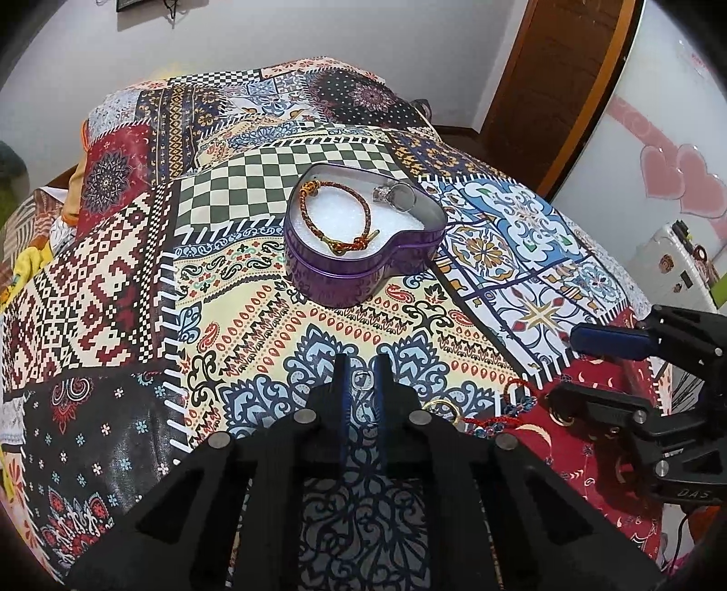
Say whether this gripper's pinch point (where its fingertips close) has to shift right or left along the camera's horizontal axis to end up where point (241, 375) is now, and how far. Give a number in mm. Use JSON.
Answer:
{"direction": "left", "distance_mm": 54}

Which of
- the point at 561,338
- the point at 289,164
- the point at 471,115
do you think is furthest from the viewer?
the point at 471,115

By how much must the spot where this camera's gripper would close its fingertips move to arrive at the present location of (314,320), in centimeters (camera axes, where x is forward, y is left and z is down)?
(0.9, 2.5, -2.1)

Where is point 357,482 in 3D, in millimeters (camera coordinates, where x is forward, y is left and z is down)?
(89, 3, 72)

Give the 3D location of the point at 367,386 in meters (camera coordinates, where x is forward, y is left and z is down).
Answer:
(0.119, -0.001, 0.041)

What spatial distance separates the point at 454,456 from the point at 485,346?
0.088 meters

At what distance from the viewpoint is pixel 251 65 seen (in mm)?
876

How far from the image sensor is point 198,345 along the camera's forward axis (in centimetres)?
12.3

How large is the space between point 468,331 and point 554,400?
6.2 cm

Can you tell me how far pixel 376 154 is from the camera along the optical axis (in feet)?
0.844

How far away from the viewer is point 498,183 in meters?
0.275

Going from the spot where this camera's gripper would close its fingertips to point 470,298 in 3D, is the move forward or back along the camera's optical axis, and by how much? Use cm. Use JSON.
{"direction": "forward", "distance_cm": 3.6}

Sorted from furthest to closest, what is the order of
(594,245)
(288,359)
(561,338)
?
1. (594,245)
2. (561,338)
3. (288,359)

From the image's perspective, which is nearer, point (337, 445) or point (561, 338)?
point (337, 445)

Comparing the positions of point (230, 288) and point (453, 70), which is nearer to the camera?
point (230, 288)

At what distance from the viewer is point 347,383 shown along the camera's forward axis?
0.099 meters

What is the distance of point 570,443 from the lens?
0.296ft

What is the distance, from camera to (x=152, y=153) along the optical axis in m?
0.326

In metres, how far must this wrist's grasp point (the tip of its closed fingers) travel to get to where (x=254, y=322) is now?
0.058

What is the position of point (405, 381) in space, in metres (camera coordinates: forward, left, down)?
(0.122, -0.018, 0.040)

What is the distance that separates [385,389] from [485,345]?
0.071 m

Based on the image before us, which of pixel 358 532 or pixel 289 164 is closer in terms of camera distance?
pixel 358 532

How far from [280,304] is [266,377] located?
0.138ft

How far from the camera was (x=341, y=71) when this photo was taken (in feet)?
1.725

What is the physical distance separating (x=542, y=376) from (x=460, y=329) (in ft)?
0.180

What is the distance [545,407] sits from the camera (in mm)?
109

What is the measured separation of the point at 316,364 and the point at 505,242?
18.0cm
